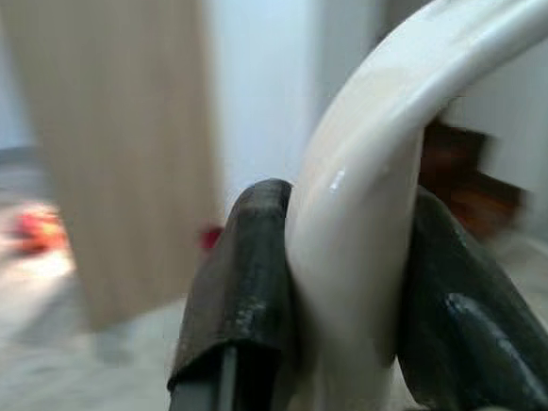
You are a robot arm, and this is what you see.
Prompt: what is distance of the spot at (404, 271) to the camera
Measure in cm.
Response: The distance from the camera to the spot at (404, 271) is 6.2 centimeters.

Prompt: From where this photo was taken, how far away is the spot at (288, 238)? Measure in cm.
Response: Measured from the camera, the spot at (288, 238) is 6.2 centimeters away.

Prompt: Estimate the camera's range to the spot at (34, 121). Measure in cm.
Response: From where the picture was taken, the spot at (34, 121) is about 85.7 centimeters away.

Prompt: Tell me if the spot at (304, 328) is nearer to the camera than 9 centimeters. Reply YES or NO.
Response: YES

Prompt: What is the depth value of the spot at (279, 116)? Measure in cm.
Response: The spot at (279, 116) appears at a camera distance of 78.7 centimeters.

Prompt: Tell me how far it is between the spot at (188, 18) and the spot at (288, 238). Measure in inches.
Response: The 3D distance between the spot at (188, 18) and the spot at (288, 238) comes to 38.5 inches.

